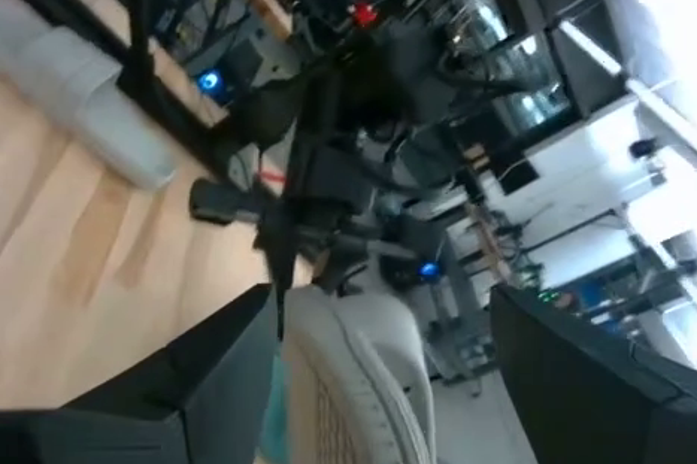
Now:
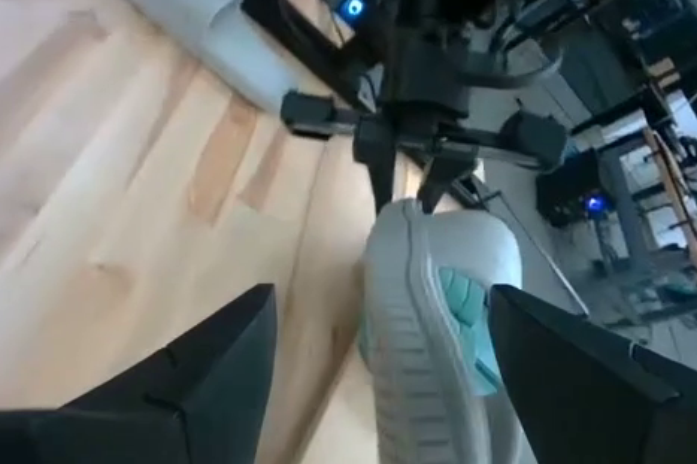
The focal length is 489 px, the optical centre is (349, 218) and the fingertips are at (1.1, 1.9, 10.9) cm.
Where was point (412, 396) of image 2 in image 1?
[377, 445]
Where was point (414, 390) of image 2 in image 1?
[378, 440]
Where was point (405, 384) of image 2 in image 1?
[370, 436]
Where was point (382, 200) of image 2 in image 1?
[285, 285]
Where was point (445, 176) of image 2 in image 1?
[341, 265]
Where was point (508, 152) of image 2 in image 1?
[390, 245]
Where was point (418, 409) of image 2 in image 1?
[383, 456]
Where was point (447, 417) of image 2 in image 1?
[401, 462]
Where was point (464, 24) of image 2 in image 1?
[359, 135]
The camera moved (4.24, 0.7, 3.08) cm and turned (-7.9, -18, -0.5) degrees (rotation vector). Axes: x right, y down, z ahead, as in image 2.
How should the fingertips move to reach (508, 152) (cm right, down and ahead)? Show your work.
Match in image 1: (390, 245)
Lens distortion: small
Without the rotation = (390, 245) rotated by (7.9, 18, 0.5) degrees = (555, 177)
Disparity in x = 555 − 508 = 47 px
Pixels from centre = 555 − 349 = 206 px
Depth = (focal length × move right − pixels from centre × move ahead) / disparity = (489 × 4.24 − 206 × 3.08) / 47 = (2073.36 − 634.48) / 47 = 1438.88 / 47 = 30.6 cm
Right of the camera = (x − centre x) × depth / focal length = (508 − 349) × 30.6 / 489 = 9.9 cm
Down from the camera = (y − centre y) × depth / focal length = (152 − 218) × 30.6 / 489 = -4.1 cm
From the fingertips = (right, down, depth) − fingertips = (9.9, -4.1, 30.6) − (1.1, 1.9, 10.9) = (8.8, -6.0, 19.7) cm
Between the fingers? no
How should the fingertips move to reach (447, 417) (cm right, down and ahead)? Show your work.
Match in image 1: (401, 462)
Lens distortion: small
Without the rotation = (401, 462) rotated by (7.9, 18, 0.5) degrees = (557, 400)
Disparity in x = 557 − 447 = 110 px
Pixels from centre = 557 − 349 = 208 px
Depth = (focal length × move right − pixels from centre × move ahead) / disparity = (489 × 4.24 − 208 × 3.08) / 110 = (2073.36 − 640.64) / 110 = 1432.72 / 110 = 13.0 cm
Right of the camera = (x − centre x) × depth / focal length = (447 − 349) × 13.0 / 489 = 2.6 cm
Down from the camera = (y − centre y) × depth / focal length = (417 − 218) × 13.0 / 489 = 5.3 cm
From the fingertips = (right, down, depth) − fingertips = (2.6, 5.3, 13.0) − (1.1, 1.9, 10.9) = (1.5, 3.4, 2.1) cm
Between the fingers? no
